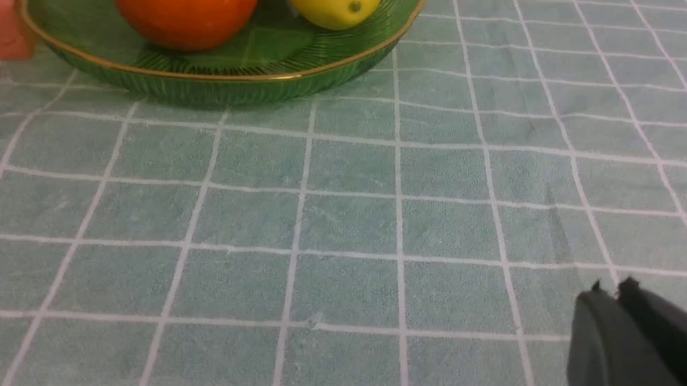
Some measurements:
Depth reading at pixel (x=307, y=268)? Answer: The camera is 27.5 centimeters from pixel (x=307, y=268).
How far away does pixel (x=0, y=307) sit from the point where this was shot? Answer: The camera is 25.6 centimeters from pixel (x=0, y=307).
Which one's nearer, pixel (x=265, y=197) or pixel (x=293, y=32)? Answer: Pixel (x=265, y=197) is in front.
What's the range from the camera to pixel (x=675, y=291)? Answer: I'd estimate 27.4 centimeters.
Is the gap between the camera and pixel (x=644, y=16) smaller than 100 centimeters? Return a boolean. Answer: true
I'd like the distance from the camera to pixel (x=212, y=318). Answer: Depth: 25.5 centimeters.
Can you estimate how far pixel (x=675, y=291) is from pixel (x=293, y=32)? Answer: 28.1 centimeters or so.
